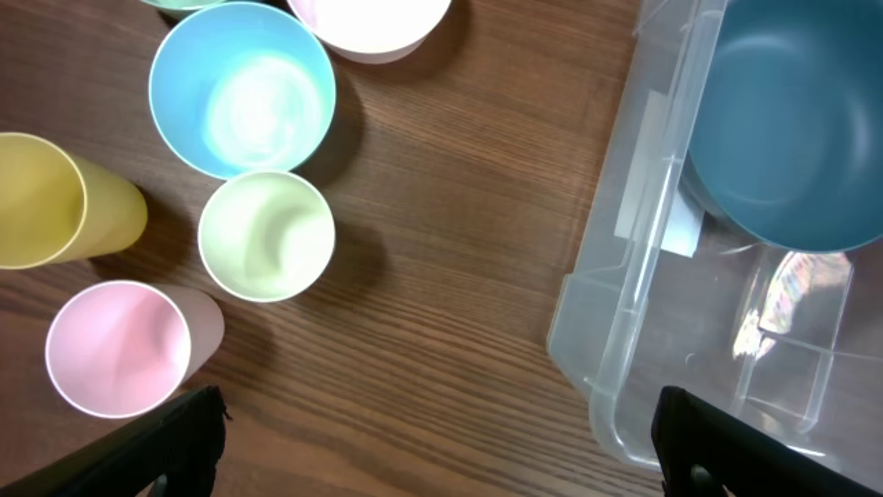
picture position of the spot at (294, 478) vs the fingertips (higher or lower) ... Lower.
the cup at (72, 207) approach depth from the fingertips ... 23.3 centimeters.
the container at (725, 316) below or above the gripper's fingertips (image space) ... Above.
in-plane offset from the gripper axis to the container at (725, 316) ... 23.4 centimeters to the right; 13.9 centimeters down.
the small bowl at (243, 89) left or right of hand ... Left.
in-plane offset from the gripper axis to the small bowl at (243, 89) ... 15.0 centimeters to the left; 3.3 centimeters up.
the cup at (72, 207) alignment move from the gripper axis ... 27.1 centimeters to the left; 4.3 centimeters down.
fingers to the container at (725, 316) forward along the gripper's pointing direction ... 23.6 centimeters.
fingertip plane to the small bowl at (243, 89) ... 28.4 centimeters.
